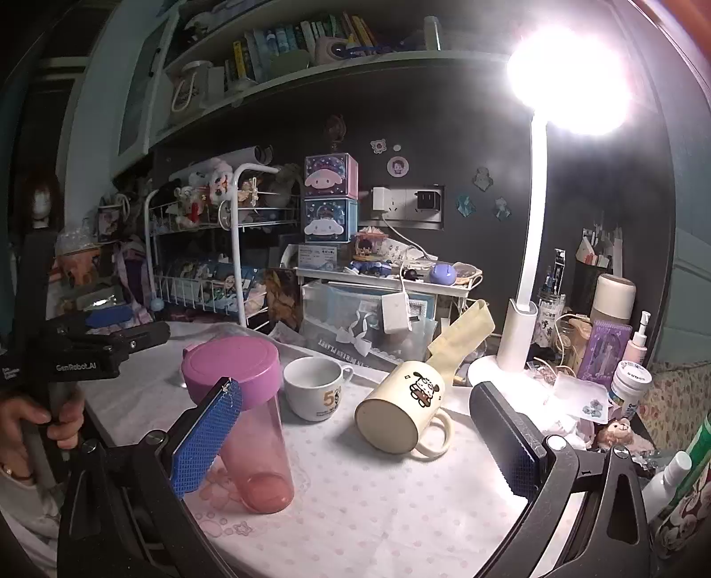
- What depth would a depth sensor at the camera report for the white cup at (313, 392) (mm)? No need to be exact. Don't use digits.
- three hundred nine millimetres
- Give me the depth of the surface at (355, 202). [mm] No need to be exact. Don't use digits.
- five hundred forty millimetres
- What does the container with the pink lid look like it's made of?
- It looks like it is made of see-through pink plastic.
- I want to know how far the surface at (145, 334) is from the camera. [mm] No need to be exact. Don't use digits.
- one hundred sixty-one millimetres
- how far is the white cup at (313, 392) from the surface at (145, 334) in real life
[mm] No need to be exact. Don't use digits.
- two hundred one millimetres
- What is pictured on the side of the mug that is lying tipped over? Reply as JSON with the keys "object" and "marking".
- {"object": "tipped-over mug", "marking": "cartoon character"}
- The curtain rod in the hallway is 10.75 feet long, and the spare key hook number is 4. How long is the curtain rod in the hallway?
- The curtain rod in the hallway is 10.75 feet long.
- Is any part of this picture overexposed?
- Yes, the glowing head of the desk lamp is blown out to pure white.
